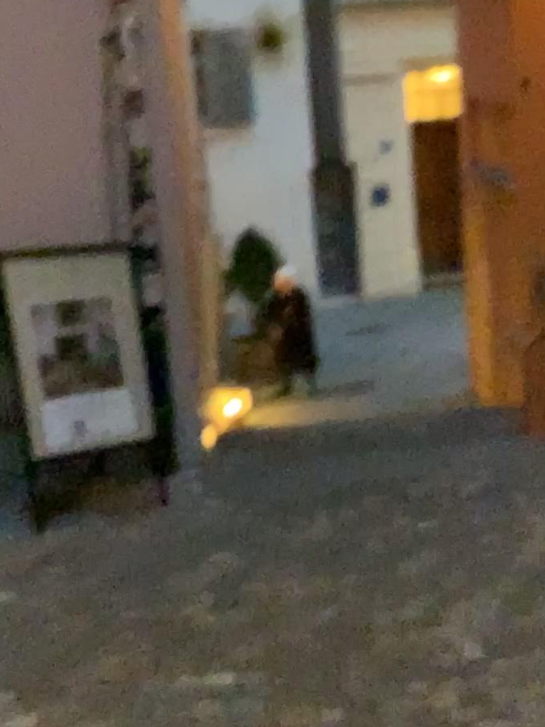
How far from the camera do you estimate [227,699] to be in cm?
348

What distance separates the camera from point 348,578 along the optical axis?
174 inches

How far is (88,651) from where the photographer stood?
12.8 ft

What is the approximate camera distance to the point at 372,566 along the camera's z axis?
4.52 m
